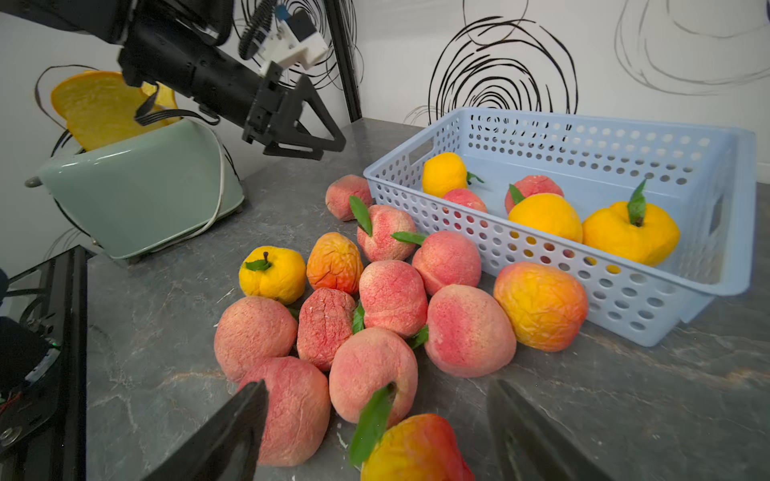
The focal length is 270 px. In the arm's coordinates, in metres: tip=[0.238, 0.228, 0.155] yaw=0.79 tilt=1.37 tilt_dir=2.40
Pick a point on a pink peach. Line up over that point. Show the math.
Pink peach: pixel (375, 359)
Going straight down, the gripper lands at: (408, 465)
Offset right in the image ≈ -0.018 m
Offset up in the image ≈ 0.057 m
Image right, in the arm's axes = (cos(yaw), sin(yaw)) = (cos(0.79), sin(0.79)) = (0.704, 0.710)
Image up, in the arm's axes = (-sin(yaw), cos(yaw)) = (-0.710, 0.704)
Move = offset right × image right + offset up × image up = -0.018 × (0.704, 0.710) + 0.057 × (-0.710, 0.704) = (-0.053, 0.027) m
New position = tip + move = (0.238, 0.228) + (-0.053, 0.027) = (0.185, 0.255) m
Length of the move = √((-0.053)² + 0.027²) = 0.059 m
Lined up before moving (within 0.02 m)? 0.059 ≥ 0.02, so no
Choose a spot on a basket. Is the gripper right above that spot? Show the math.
Basket: pixel (696, 164)
Going straight down, the gripper lands at: (408, 465)
Offset right in the image ≈ 0.355 m
Offset up in the image ≈ 0.254 m
Image right, in the arm's axes = (cos(yaw), sin(yaw)) = (cos(0.79), sin(0.79)) = (0.704, 0.710)
Image up, in the arm's axes = (-sin(yaw), cos(yaw)) = (-0.710, 0.704)
Move = offset right × image right + offset up × image up = 0.355 × (0.704, 0.710) + 0.254 × (-0.710, 0.704) = (0.070, 0.431) m
New position = tip + move = (0.238, 0.228) + (0.070, 0.431) = (0.308, 0.659) m
Length of the move = √(0.070² + 0.431²) = 0.437 m
Lined up (within 0.02 m)? 0.437 ≥ 0.02, so no
